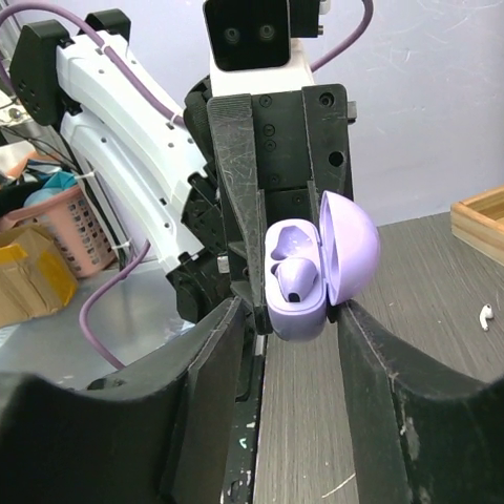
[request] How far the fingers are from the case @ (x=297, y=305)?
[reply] 16 mm
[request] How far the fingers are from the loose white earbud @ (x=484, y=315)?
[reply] 398 mm
